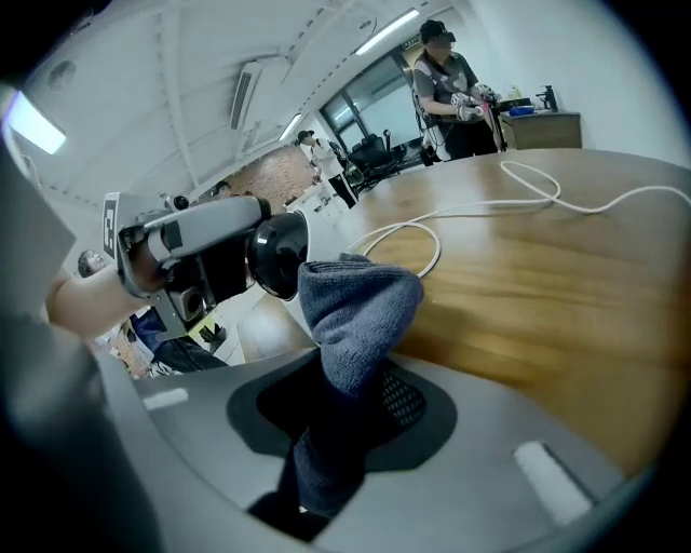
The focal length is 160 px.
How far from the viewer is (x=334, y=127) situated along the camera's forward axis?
147.10 inches

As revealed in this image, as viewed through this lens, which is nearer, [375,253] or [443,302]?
[443,302]

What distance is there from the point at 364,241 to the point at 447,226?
13.0 centimetres

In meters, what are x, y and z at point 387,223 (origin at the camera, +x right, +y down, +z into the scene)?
(0.068, -0.081, 0.269)

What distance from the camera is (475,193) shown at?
19.4 cm

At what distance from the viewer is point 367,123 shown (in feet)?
10.698

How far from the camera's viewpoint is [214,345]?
6.461ft

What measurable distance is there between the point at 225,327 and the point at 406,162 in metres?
5.131

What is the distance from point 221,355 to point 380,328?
249.2 centimetres

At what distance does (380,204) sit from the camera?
35.1 cm

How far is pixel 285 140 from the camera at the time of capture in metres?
4.178

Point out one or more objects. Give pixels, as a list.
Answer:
- cloth (356,314)

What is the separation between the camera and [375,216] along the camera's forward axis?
31.7 cm

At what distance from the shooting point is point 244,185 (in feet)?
12.762

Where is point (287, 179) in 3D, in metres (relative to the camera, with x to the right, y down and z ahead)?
(-1.889, -2.878, 4.628)

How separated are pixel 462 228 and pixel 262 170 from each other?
560.5 centimetres

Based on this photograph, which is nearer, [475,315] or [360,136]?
[475,315]

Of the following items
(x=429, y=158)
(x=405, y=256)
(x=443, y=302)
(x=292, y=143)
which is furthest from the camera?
(x=292, y=143)
